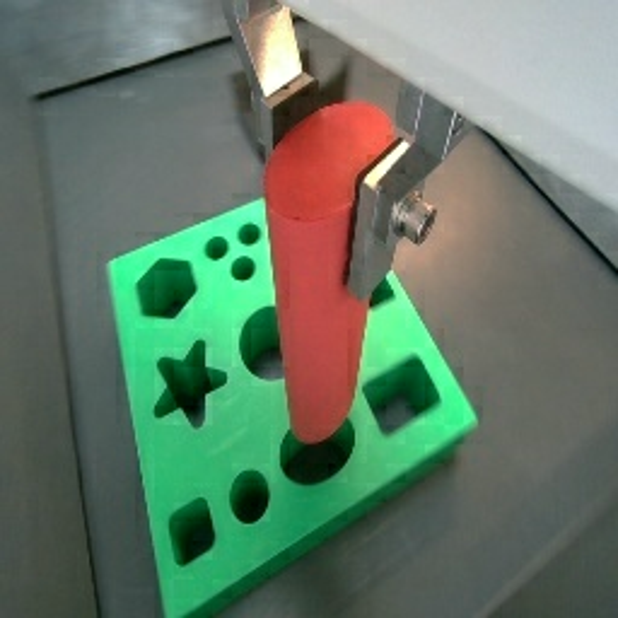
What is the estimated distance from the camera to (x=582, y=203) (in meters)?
0.441

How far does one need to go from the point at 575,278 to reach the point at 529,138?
0.419 m

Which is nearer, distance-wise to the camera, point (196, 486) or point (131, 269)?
point (196, 486)

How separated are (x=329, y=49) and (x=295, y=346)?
534mm

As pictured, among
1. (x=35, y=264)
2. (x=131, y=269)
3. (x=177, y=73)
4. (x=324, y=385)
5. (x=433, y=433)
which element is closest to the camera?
(x=324, y=385)

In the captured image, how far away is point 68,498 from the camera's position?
28.4 cm

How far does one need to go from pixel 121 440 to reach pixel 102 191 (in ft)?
0.801

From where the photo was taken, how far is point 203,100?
1.738ft

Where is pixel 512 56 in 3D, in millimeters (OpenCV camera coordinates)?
(34, -31, 61)

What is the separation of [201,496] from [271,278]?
145 mm

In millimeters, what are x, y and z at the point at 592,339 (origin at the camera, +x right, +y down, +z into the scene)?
(285, 20, 367)

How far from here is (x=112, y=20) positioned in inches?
21.38

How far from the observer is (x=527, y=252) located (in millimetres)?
414

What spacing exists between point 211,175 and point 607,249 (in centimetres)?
45.6

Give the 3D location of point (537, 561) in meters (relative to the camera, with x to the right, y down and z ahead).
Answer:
(0.177, 0.141, 0.281)

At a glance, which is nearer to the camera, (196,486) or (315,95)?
(315,95)

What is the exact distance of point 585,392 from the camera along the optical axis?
34.2cm

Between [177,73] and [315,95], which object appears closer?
[315,95]

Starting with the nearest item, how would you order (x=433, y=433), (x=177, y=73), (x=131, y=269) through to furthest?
(x=433, y=433), (x=131, y=269), (x=177, y=73)

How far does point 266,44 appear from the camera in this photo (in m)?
0.125

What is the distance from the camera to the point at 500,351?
359 mm

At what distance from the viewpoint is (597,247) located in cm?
41.6

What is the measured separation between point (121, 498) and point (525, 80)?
32.6 centimetres
